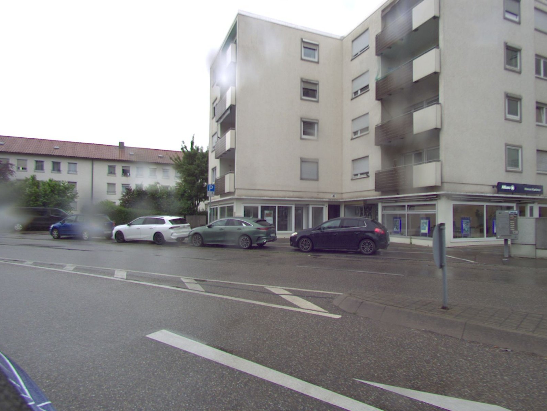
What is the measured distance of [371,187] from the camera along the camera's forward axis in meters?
21.6

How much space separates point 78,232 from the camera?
20.4m

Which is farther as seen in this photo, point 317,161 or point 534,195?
point 317,161

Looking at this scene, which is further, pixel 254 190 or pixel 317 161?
pixel 317 161

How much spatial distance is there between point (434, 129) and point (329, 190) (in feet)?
28.4

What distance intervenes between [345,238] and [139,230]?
36.1ft

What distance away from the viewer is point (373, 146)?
21442mm

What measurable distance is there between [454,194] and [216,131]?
18.2 metres

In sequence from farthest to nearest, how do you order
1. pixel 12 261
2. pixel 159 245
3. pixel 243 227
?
pixel 159 245, pixel 243 227, pixel 12 261

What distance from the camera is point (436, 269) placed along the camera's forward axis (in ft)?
54.3

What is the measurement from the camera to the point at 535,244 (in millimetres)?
11961

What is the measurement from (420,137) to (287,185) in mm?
8781

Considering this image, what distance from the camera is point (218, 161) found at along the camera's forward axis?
2675cm

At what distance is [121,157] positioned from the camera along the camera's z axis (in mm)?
52026

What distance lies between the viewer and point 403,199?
61.9 ft

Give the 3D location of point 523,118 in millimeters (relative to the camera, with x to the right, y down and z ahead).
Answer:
(14106, -4758, 18689)

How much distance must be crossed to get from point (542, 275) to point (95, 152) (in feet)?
179

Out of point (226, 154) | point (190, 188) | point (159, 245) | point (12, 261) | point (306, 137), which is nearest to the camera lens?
point (12, 261)

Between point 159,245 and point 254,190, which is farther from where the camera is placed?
point 254,190

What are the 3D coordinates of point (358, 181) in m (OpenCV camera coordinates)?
(5.79, -1.60, 22.84)

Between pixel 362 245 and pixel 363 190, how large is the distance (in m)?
9.80

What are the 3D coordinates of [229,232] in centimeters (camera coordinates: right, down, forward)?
(-204, 123, 1594)

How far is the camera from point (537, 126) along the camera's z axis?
63.0 feet
